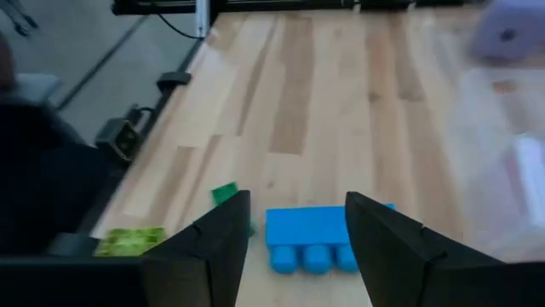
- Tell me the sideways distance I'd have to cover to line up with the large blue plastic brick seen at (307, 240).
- right 23 mm
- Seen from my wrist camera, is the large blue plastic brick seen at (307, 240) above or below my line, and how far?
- down 112 mm
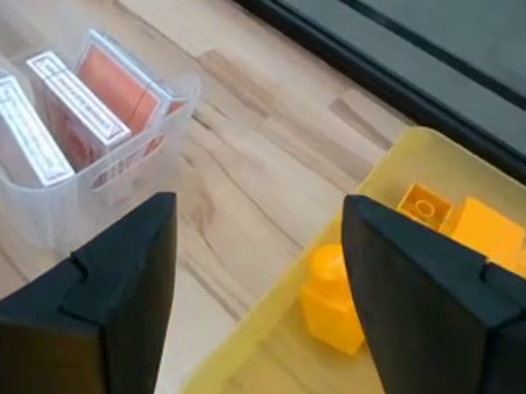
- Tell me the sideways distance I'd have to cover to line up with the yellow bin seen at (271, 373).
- right 24 mm
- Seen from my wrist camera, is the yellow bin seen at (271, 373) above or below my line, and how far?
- down 187 mm
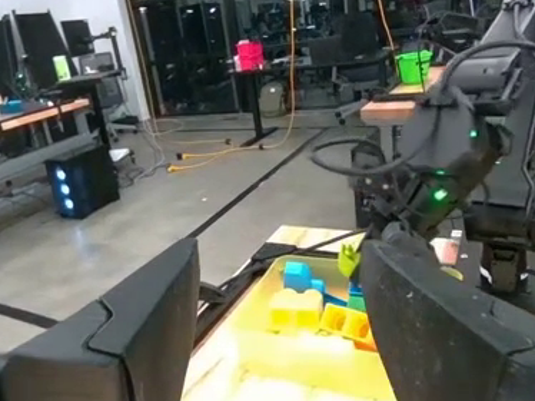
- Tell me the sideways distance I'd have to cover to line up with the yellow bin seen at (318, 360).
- right 71 mm
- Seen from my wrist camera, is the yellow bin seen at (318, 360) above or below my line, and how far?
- down 301 mm
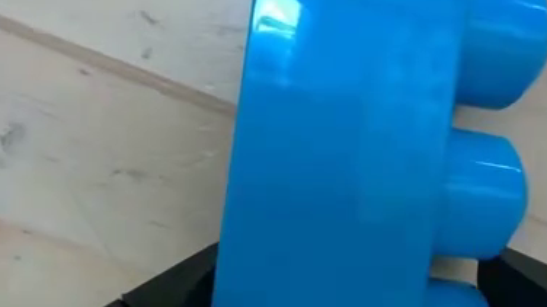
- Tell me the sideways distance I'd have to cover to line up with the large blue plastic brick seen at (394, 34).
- right 3 mm
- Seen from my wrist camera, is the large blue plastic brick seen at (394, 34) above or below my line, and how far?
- up 51 mm
